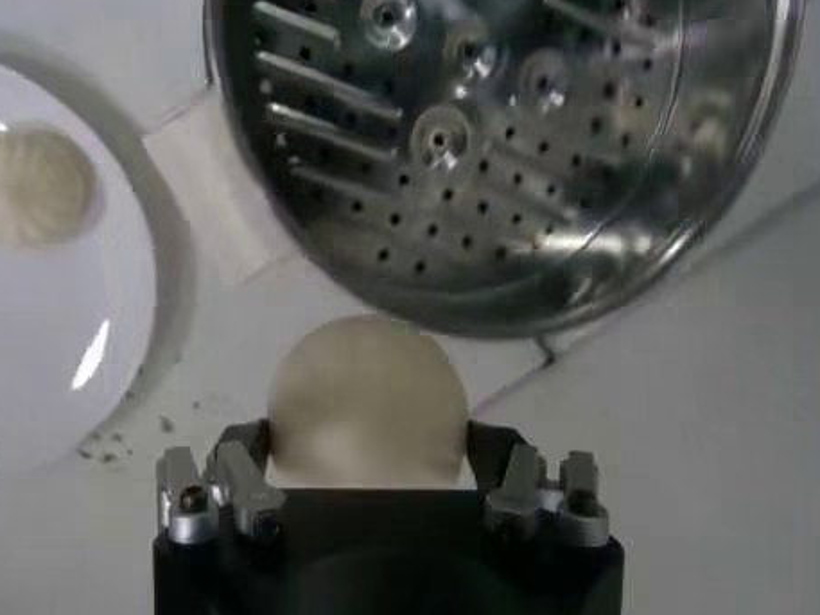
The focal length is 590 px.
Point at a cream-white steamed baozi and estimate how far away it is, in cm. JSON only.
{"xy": [33, 171], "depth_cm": 42.3}
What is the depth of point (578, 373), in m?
0.57
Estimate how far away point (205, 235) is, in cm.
27.8
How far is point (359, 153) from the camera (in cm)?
33.9
